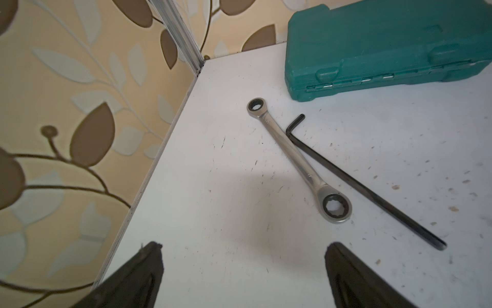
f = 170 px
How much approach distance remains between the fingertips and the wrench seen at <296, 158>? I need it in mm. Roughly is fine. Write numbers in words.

One hundred forty-six millimetres.

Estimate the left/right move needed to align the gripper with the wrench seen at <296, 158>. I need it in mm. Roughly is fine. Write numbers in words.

Right: seventy-one millimetres.

